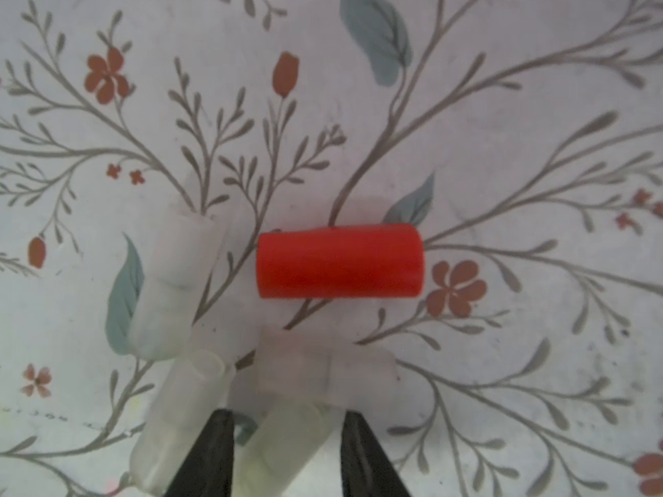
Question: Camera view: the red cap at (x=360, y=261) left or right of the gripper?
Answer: right

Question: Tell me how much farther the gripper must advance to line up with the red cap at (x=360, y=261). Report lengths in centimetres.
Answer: 0.5 centimetres

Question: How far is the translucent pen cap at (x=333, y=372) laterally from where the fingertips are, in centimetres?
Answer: 1.4 centimetres to the right

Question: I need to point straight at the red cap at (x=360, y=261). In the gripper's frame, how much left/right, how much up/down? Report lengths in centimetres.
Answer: 1.8 centimetres to the right, 4.7 centimetres up

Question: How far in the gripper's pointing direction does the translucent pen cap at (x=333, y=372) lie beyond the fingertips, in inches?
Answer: 0.3 inches

